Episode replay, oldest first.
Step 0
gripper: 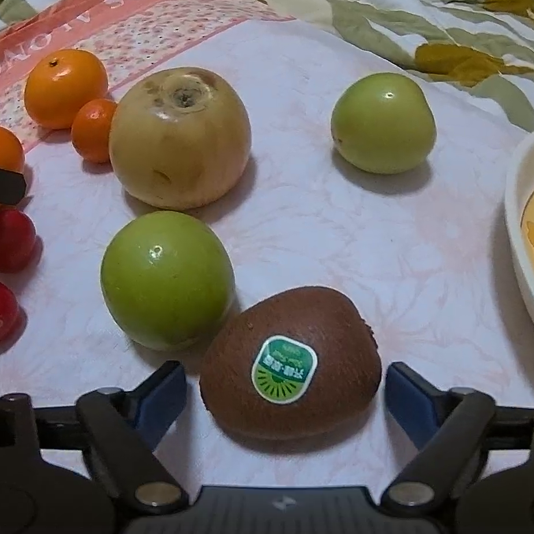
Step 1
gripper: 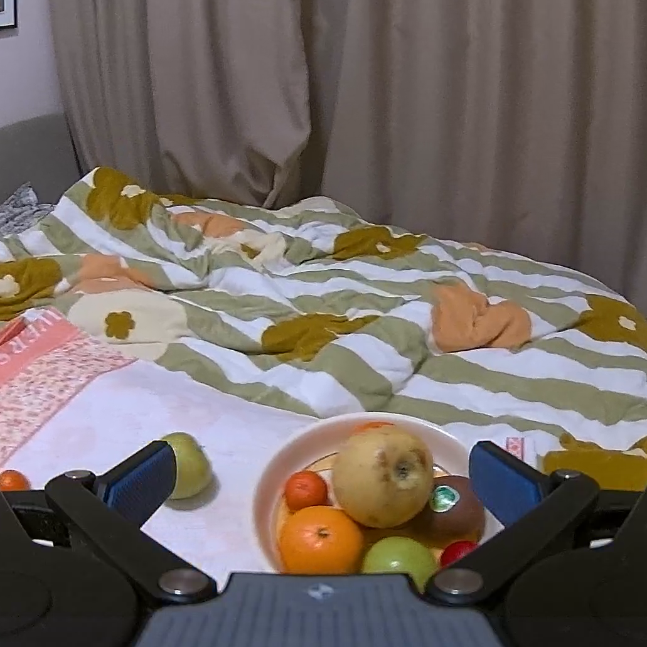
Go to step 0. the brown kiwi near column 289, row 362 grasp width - 62 mm
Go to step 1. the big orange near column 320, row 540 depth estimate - 288 mm
